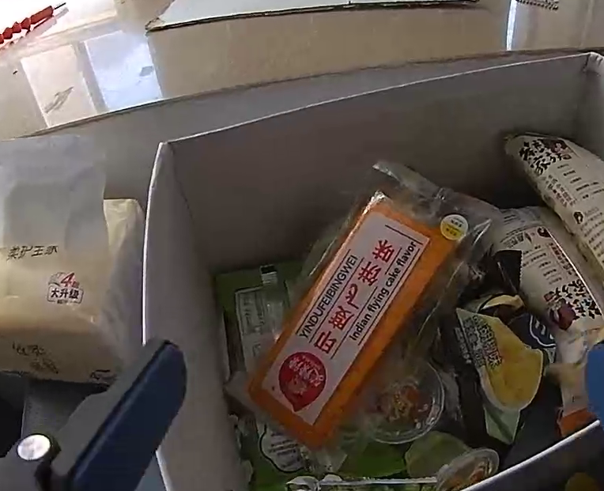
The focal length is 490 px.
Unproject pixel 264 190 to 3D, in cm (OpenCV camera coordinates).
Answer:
(-2.2, -3.2, 28.2)

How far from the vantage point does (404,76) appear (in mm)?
283

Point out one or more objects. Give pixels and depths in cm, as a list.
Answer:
- orange flying-cake pack [351,319]: 23.6 cm
- tissue pack [43,288]: 24.5 cm
- white cardboard box [201,452]: 18.0 cm

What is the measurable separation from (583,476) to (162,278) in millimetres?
216

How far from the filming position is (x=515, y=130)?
0.29 m

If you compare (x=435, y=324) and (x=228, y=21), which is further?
(x=228, y=21)

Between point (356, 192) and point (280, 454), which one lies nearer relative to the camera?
point (280, 454)

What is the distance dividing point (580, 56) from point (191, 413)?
31.1 centimetres

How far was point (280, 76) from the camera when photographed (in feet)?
0.94

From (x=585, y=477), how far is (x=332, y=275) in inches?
6.51

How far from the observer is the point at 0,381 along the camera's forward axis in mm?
325

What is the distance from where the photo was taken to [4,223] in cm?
25.7

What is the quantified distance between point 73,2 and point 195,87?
0.35 m

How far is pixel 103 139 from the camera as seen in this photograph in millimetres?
295

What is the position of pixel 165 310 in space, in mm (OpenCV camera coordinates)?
(-57, 27, 195)

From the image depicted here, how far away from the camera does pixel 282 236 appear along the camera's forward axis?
0.31 meters

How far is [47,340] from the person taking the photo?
9.79 inches

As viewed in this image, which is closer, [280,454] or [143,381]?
[143,381]
